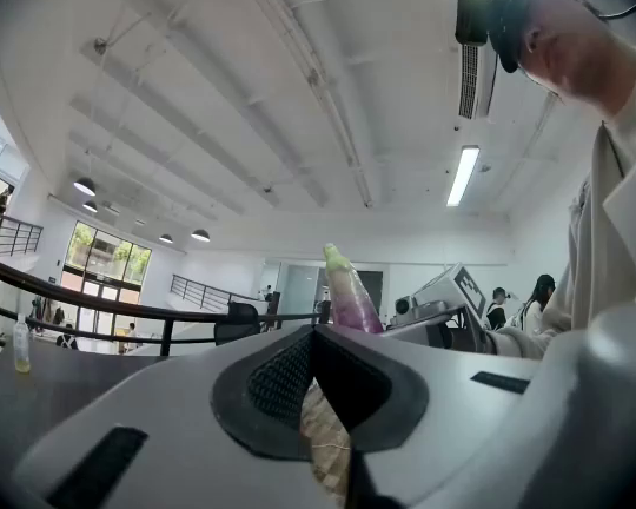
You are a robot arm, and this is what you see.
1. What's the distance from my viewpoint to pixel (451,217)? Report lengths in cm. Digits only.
307.4
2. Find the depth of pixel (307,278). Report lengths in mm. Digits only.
5766
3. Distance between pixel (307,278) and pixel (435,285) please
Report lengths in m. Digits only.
5.646
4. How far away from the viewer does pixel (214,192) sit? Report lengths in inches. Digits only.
172.8
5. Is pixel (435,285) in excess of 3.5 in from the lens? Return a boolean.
true
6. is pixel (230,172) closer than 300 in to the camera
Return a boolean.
true
